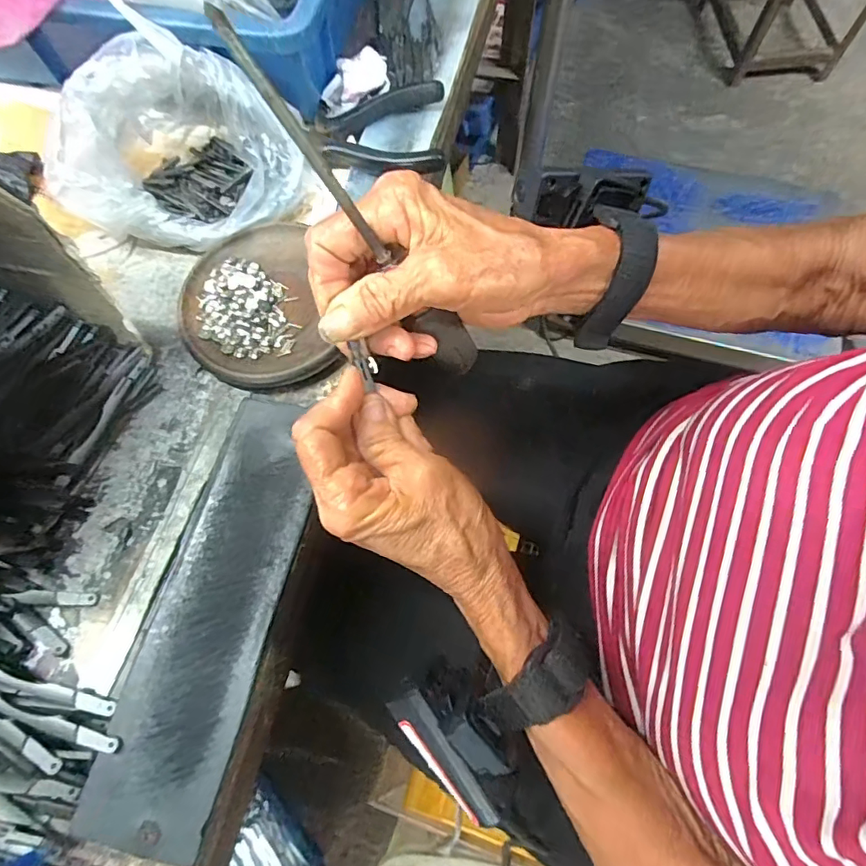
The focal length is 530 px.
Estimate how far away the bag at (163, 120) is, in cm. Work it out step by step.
Edges: (44, 166), (306, 166)
Actual size ≈ 16.7 cm
Size in the image = 306 - 44 = 262 px
Distance = focal length * actual size / size in the image = 530 * 16.7 / 262 = 33.8 cm
